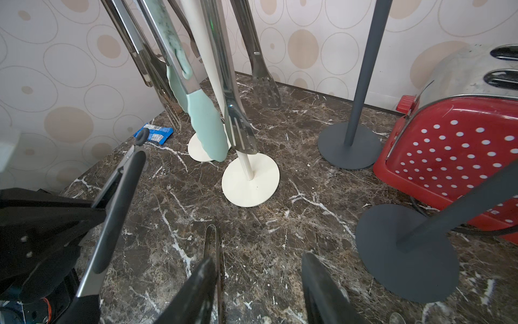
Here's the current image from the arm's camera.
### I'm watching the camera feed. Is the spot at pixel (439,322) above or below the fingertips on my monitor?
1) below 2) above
1) below

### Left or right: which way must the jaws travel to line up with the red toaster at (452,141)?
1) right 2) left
1) right

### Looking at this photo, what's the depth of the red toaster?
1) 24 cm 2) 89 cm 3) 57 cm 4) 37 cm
1) 24 cm

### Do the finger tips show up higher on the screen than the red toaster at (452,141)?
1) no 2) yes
1) no

